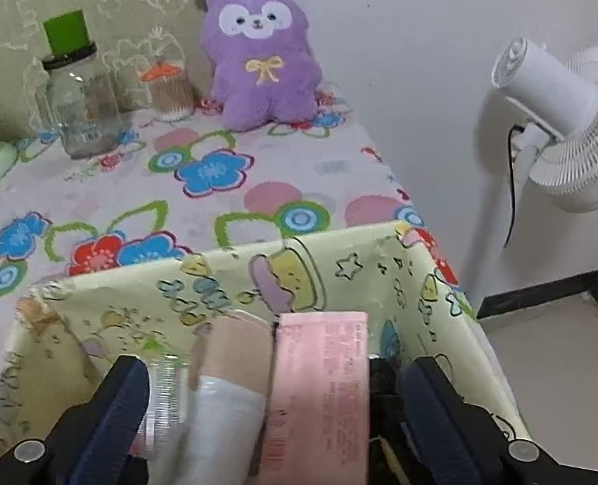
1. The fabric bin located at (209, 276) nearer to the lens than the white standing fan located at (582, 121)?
Yes.
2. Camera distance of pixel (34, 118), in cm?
It's 57.9 centimetres away.
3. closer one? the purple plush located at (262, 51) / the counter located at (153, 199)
the counter
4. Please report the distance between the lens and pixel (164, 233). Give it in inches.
14.5 inches from the camera.
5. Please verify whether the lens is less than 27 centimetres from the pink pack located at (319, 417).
Yes.
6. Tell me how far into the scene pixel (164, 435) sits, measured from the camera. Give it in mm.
Looks like 145 millimetres.
